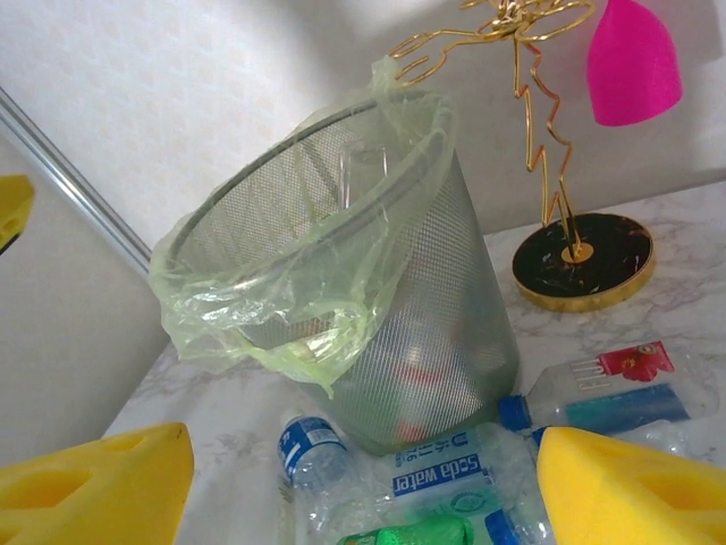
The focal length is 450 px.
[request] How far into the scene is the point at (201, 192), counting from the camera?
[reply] Roughly 79.6 cm
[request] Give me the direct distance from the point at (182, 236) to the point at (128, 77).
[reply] Roughly 42.3 cm
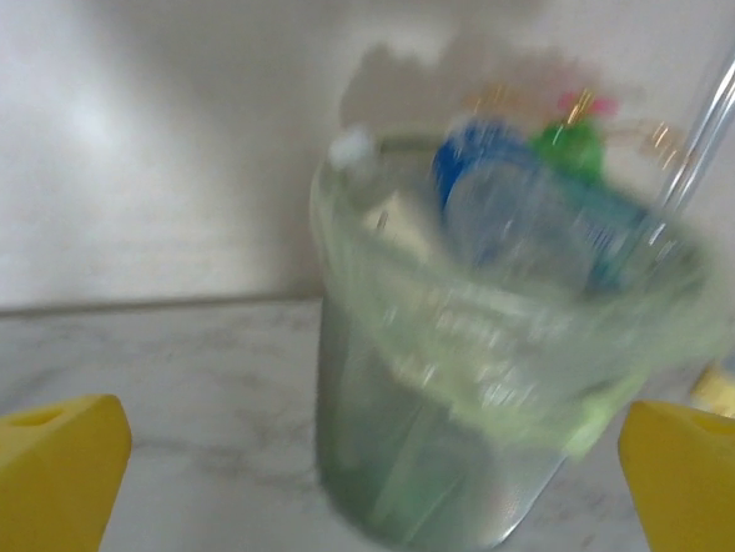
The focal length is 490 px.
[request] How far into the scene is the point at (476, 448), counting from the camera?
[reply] Roughly 34.1 cm
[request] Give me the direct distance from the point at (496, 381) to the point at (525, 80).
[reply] Roughly 49.4 cm
